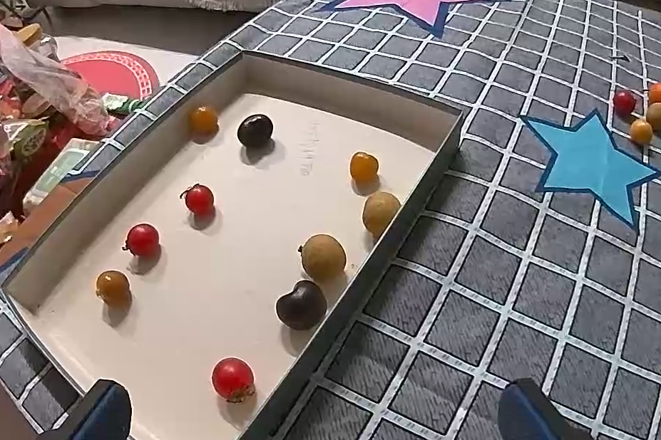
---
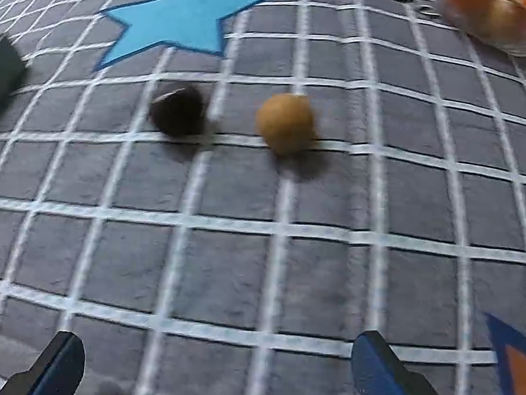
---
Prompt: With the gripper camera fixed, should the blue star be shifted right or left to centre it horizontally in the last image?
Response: right

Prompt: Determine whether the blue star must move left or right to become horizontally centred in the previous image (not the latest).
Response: left

